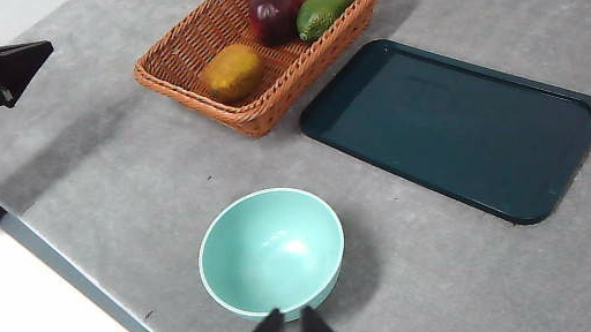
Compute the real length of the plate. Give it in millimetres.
270mm

